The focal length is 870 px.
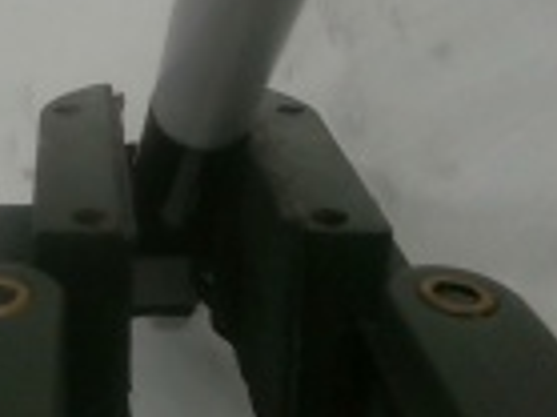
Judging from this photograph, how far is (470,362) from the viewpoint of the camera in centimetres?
6.8

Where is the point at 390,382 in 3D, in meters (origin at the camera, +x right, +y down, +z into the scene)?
(0.008, 0.013, 0.073)

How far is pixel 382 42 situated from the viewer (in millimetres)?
121

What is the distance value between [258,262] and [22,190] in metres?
0.063

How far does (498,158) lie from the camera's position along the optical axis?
0.371 feet

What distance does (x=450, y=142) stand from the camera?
115 millimetres

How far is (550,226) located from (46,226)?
61 millimetres

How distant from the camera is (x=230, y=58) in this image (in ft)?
0.247

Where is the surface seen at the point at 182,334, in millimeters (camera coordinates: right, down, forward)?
(-11, 14, 100)

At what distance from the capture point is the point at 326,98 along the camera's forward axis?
4.80 inches

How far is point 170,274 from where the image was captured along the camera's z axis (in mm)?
98

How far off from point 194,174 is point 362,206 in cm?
2.0

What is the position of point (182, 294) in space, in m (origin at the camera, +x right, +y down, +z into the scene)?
(-0.011, 0.010, 0.099)

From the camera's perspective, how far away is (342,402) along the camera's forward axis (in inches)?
3.17

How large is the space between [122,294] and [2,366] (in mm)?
16

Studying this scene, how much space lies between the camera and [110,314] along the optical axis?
77 mm
